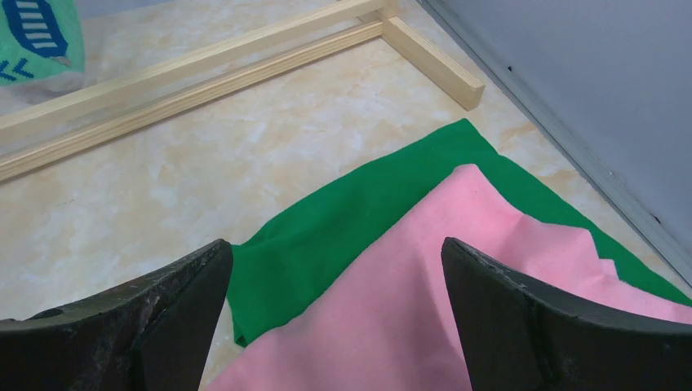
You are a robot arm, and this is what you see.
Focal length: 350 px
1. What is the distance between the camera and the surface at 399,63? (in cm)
34.2 centimeters
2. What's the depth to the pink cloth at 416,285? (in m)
0.171 meters
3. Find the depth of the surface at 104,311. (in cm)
7.3 centimeters
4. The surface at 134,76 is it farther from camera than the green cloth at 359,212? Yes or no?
yes
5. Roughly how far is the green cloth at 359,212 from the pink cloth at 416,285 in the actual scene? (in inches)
2.6 inches
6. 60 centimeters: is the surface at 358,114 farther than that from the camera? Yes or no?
no
